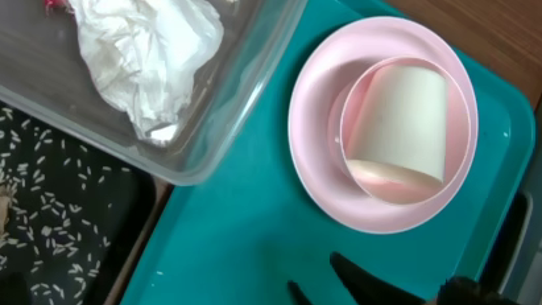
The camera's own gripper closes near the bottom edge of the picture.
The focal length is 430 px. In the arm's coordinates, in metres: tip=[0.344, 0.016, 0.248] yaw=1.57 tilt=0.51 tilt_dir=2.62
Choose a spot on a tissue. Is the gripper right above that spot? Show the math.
Tissue: pixel (150, 28)
Where the gripper would land: (149, 176)
Error right in the picture ~ -0.002 m
Error up in the picture ~ 0.108 m
Picture right, in the arm's axes = (cos(yaw), sin(yaw)) = (cos(1.57), sin(1.57)) = (0.001, 1.000)
Picture up, in the arm's axes = (-sin(yaw), cos(yaw)) = (-1.000, 0.001)
Move = error right * picture right + error up * picture up = -0.002 * (0.001, 1.000) + 0.108 * (-1.000, 0.001) = (-0.108, -0.002) m
New position = tip + move = (0.344, 0.016) + (-0.108, -0.002) = (0.236, 0.014) m
Length of the move = sqrt((-0.108)**2 + (-0.002)**2) = 0.108 m
Lined up (within 0.02 m)? 0.108 >= 0.02, so no
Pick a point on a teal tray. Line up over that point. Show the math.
Teal tray: pixel (244, 237)
Where the gripper would land: (149, 176)
Error right in the picture ~ 0.080 m
Error up in the picture ~ -0.053 m
Picture right, in the arm's axes = (cos(yaw), sin(yaw)) = (cos(1.57), sin(1.57)) = (0.001, 1.000)
Picture up, in the arm's axes = (-sin(yaw), cos(yaw)) = (-1.000, 0.001)
Move = error right * picture right + error up * picture up = 0.080 * (0.001, 1.000) + (-0.053) * (-1.000, 0.001) = (0.053, 0.080) m
New position = tip + move = (0.344, 0.016) + (0.053, 0.080) = (0.397, 0.096) m
Length of the move = sqrt(0.053**2 + 0.080**2) = 0.096 m
Lined up before moving (within 0.02 m)? 0.096 >= 0.02, so no
